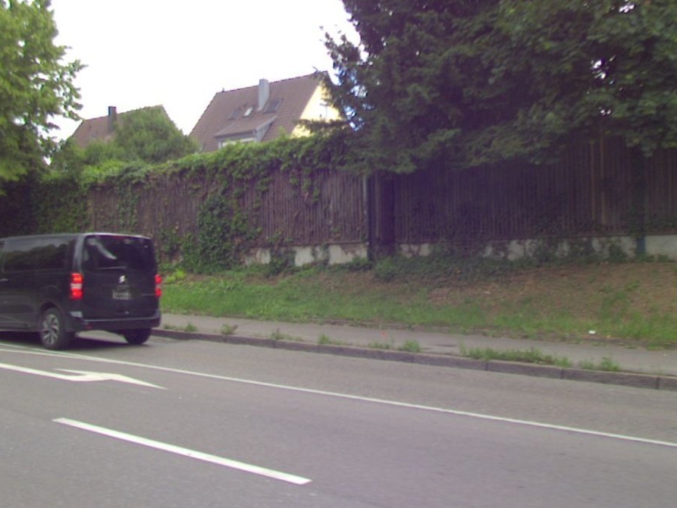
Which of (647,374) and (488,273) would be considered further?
(488,273)

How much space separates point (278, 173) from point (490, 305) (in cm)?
756

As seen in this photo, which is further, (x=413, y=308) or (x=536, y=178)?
(x=536, y=178)

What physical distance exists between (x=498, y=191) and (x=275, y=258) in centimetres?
627

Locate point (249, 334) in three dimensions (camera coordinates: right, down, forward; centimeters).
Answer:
(-165, 146, 1403)

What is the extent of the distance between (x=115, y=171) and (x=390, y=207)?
12.0 m

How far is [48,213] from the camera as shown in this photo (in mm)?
29271

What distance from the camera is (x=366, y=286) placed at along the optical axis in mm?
17156

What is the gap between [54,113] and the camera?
88.4 feet

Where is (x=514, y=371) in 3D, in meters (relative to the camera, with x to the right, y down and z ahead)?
(2.35, 1.53, 10.27)

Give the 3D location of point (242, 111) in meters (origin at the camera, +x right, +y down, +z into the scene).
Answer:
(-7.06, -10.15, 55.09)

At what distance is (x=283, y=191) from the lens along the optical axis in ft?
65.5

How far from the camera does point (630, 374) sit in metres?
9.34

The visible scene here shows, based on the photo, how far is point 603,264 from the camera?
50.1 feet

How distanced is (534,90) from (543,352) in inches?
212

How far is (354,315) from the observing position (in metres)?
15.4

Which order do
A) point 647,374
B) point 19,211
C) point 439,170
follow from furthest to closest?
point 19,211 → point 439,170 → point 647,374

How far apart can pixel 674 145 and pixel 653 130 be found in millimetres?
1314

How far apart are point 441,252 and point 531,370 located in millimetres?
7495

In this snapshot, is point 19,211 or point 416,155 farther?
point 19,211

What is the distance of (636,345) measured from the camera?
1175cm

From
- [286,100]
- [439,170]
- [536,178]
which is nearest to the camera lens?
[536,178]

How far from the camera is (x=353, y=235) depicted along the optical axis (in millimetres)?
18434
